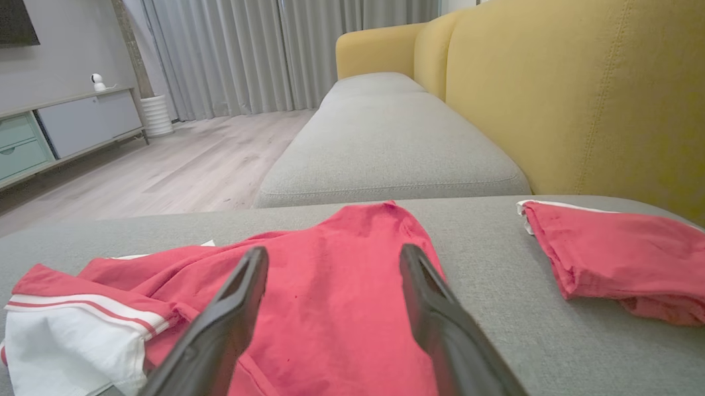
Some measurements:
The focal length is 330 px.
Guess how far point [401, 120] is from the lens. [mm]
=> ~970 millimeters
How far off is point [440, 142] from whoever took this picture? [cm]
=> ~76 centimeters
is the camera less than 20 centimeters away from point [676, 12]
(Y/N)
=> N
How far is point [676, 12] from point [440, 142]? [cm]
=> ~40 centimeters
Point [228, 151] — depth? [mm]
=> ~2354 millimeters
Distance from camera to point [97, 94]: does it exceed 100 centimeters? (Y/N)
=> Y
